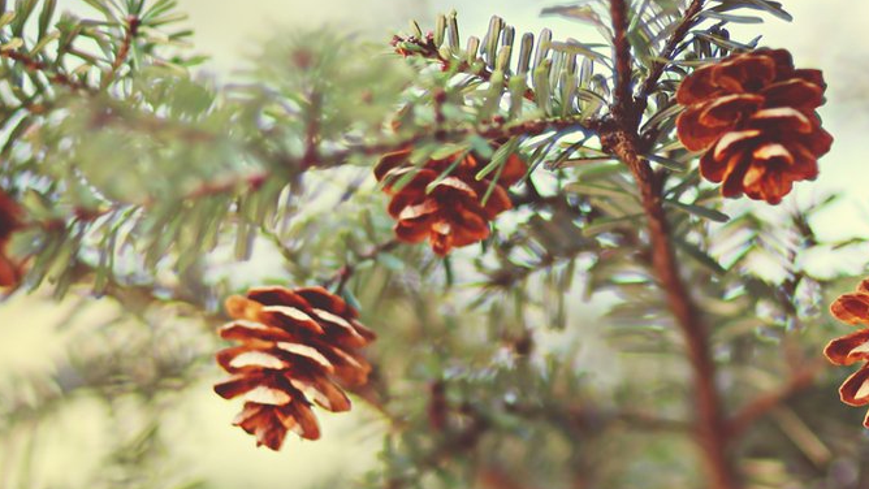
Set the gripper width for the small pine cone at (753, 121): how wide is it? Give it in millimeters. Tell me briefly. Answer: 17 mm
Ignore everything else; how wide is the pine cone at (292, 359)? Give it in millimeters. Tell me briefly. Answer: Just about 18 mm.
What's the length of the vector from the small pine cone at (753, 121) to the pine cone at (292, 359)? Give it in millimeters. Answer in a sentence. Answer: It comes to 59 mm.
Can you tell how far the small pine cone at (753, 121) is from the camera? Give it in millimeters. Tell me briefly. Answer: Close to 191 mm.
